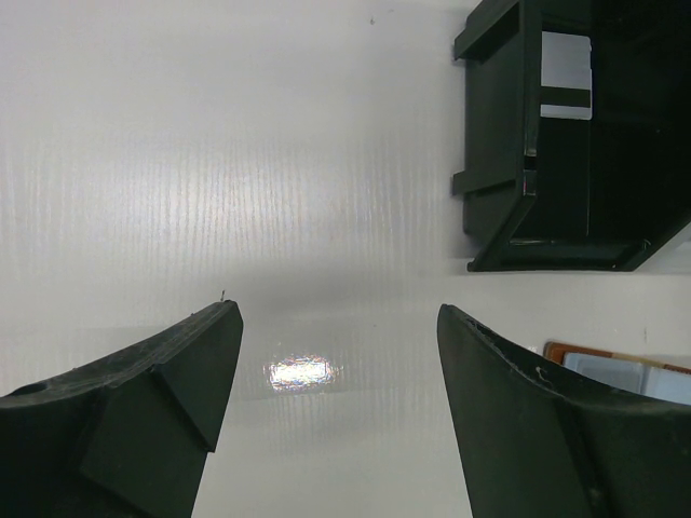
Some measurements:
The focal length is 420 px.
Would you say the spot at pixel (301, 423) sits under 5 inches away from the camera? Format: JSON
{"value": false}

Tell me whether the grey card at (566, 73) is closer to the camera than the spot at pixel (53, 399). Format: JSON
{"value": false}

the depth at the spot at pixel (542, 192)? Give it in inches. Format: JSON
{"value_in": 11.5}

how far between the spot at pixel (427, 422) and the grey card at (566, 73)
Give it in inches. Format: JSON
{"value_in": 10.1}

